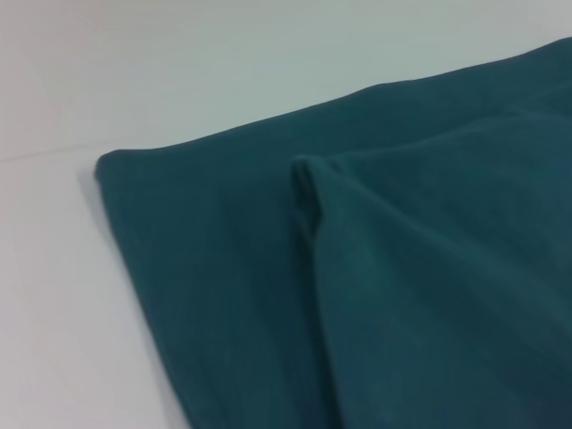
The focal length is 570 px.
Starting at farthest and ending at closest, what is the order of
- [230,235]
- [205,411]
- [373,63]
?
[373,63]
[230,235]
[205,411]

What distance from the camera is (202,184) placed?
307 mm

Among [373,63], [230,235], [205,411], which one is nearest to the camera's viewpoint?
[205,411]

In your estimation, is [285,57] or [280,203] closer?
[280,203]

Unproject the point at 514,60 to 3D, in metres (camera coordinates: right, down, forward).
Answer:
(0.152, -0.103, 0.388)

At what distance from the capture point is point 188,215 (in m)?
0.293

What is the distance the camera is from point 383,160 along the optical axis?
316 mm

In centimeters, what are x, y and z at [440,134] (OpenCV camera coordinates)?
(8.9, -4.6, 33.3)

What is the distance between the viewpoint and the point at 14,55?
0.385 metres

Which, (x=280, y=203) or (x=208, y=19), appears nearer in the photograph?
(x=280, y=203)

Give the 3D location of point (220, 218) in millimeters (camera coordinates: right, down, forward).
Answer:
(-33, 2, 291)

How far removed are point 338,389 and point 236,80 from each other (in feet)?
0.712

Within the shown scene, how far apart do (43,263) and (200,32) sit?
8.37 inches

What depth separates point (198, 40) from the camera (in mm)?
402

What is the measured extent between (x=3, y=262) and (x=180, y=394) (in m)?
0.112

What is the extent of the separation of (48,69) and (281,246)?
0.696ft

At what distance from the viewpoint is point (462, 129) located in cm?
33.4

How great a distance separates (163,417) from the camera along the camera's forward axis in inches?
8.83

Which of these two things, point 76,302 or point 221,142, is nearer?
point 76,302

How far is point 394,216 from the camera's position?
0.285 m

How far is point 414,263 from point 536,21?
259 millimetres

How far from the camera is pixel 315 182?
29.8 cm

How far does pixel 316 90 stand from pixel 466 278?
6.36 inches
